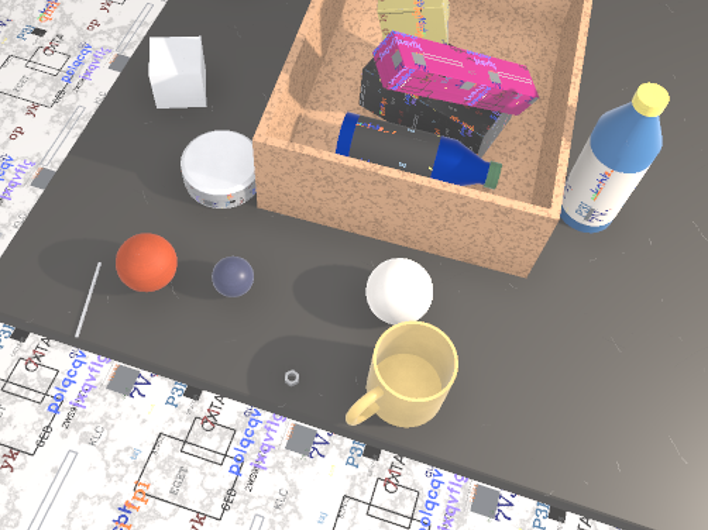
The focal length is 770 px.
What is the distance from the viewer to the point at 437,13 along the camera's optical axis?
2.605ft

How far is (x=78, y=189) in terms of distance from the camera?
2.745ft

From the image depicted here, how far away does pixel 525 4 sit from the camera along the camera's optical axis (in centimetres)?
99.3

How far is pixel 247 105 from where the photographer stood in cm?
90.6

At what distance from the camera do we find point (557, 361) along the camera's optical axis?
778 mm

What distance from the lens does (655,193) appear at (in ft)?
2.902

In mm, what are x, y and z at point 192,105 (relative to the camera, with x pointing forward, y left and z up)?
(896, 187, 186)

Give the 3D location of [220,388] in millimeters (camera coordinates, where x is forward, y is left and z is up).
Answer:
(746, 127, -118)

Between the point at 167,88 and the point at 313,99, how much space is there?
169 mm

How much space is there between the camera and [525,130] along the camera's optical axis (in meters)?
0.912

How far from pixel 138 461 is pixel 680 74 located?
117.5cm

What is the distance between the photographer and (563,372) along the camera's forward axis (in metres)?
0.772

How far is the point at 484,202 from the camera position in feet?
2.369

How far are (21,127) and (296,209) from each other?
1304mm

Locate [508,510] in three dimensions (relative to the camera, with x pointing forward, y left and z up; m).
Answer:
(1.512, -0.302, -0.481)
